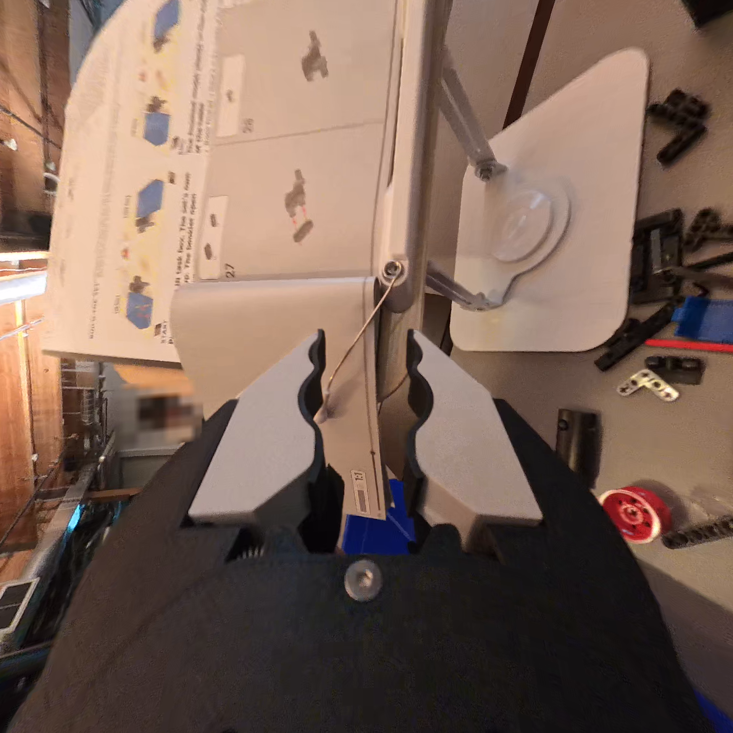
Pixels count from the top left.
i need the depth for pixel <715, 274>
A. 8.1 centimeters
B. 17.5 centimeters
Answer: B
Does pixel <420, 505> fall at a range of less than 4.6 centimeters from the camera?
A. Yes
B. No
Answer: B
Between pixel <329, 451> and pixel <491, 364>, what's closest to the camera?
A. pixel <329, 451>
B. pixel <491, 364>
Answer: A
